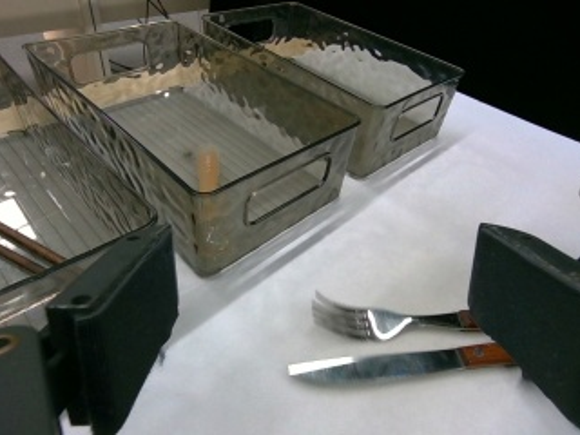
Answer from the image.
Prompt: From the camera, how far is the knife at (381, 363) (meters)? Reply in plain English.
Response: The camera is 0.238 m from the knife at (381, 363).

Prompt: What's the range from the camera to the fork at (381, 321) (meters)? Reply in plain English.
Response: 0.260 m from the camera.

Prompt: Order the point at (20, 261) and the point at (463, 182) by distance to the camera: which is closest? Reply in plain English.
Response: The point at (20, 261) is nearer.

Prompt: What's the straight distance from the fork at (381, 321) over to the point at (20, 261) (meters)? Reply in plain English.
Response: The distance is about 0.240 m.

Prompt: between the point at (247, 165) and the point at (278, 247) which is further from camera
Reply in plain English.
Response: The point at (247, 165) is further.

